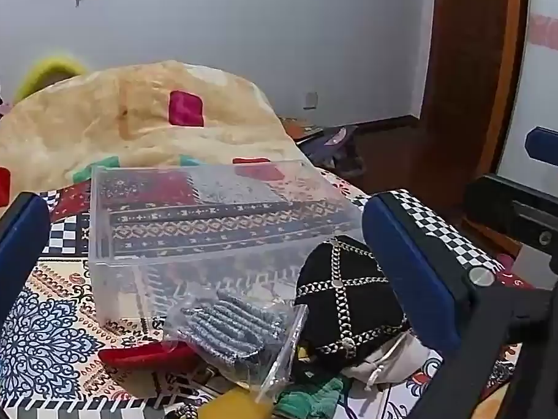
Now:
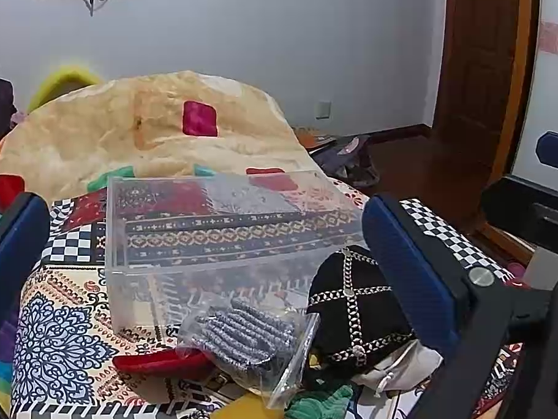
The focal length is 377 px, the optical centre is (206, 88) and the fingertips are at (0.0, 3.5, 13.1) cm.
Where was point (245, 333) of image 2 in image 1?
[232, 325]
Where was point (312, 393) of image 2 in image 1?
[301, 386]
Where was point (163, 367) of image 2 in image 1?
[150, 360]
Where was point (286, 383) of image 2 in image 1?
[275, 377]
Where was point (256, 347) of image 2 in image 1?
[244, 340]
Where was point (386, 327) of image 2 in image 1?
[375, 319]
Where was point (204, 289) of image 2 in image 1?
[190, 280]
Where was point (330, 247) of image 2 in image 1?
[317, 237]
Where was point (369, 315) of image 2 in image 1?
[358, 307]
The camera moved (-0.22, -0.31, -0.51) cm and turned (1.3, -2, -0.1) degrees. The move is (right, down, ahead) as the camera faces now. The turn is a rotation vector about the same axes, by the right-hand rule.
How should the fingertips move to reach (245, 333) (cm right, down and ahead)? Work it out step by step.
Same point in image 1: (232, 325)
Lens distortion: too large to triangulate
Estimated depth ~ 21.6 cm
Right of the camera ~ 2.6 cm
Down from the camera ~ 16.6 cm
Offset = (right, down, depth) - fingertips = (2.6, 16.6, 21.6) - (0.0, 3.5, 13.1) = (2.6, 13.1, 8.5) cm
Is that point where the fingertips would close? no
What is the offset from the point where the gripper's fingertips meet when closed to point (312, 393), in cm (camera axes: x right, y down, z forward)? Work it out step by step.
Same point in image 1: (301, 386)
Lens distortion: too large to triangulate
Estimated depth ~ 18.6 cm
Right of the camera ~ 7.1 cm
Down from the camera ~ 20.7 cm
Offset = (right, down, depth) - fingertips = (7.1, 20.7, 18.6) - (0.0, 3.5, 13.1) = (7.1, 17.2, 5.5) cm
Is that point where the fingertips would close? no
